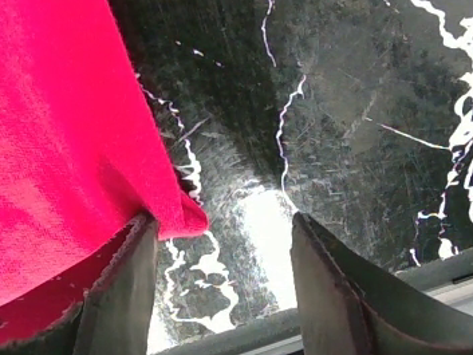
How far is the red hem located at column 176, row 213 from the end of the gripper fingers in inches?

0.5 inches.

